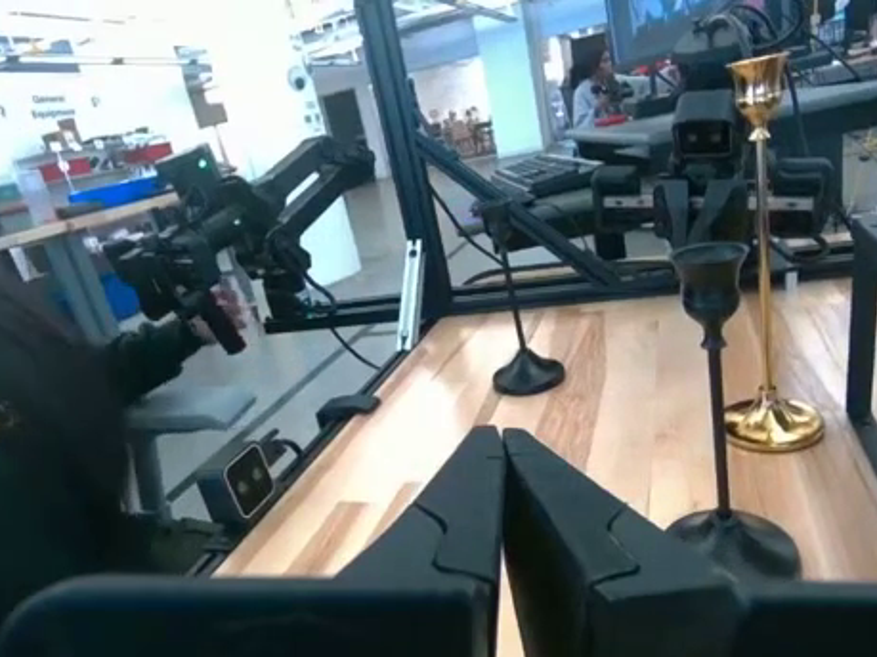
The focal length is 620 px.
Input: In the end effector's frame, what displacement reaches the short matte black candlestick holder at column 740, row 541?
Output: right 13.8cm, down 14.4cm, forward 15.8cm
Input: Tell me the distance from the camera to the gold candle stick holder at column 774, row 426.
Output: approx. 41.1cm
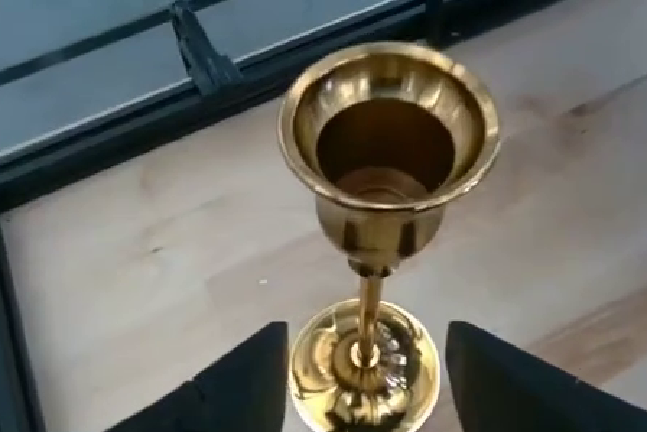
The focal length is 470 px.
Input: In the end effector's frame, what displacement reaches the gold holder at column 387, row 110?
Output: right 0.1cm, up 5.3cm, back 0.7cm
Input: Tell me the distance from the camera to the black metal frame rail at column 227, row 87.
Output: approx. 28.3cm
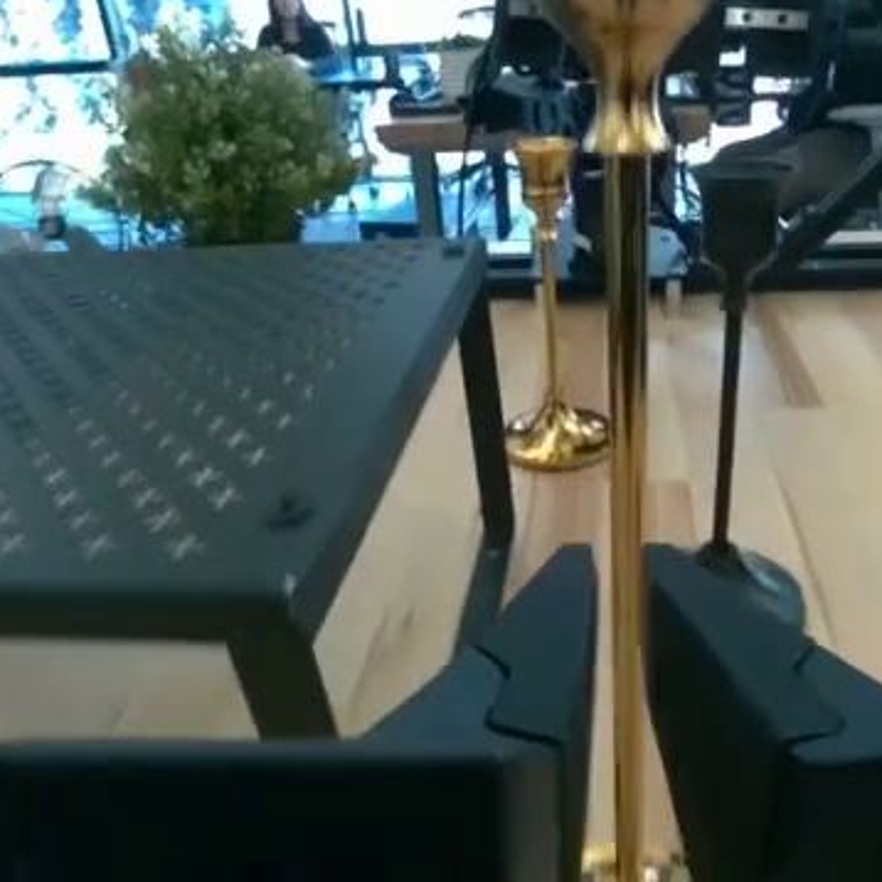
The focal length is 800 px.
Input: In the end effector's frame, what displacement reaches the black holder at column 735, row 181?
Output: right 4.7cm, up 4.9cm, forward 16.5cm
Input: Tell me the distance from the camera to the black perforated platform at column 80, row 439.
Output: approx. 17.9cm
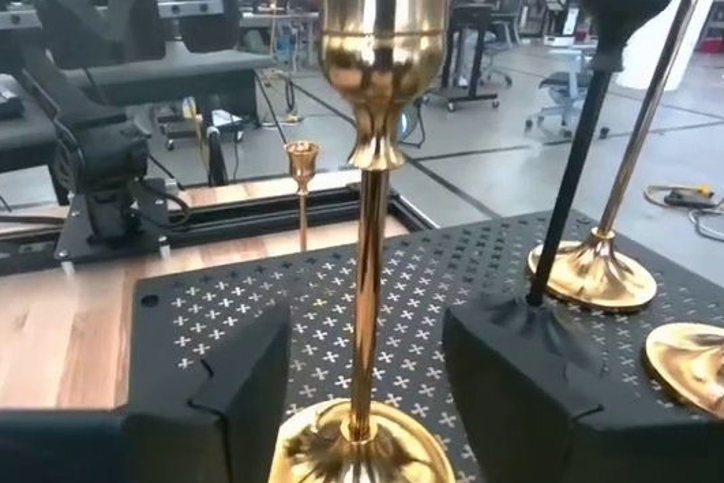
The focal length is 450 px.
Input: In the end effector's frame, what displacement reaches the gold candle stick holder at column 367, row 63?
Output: left 0.4cm, up 5.8cm, back 1.5cm
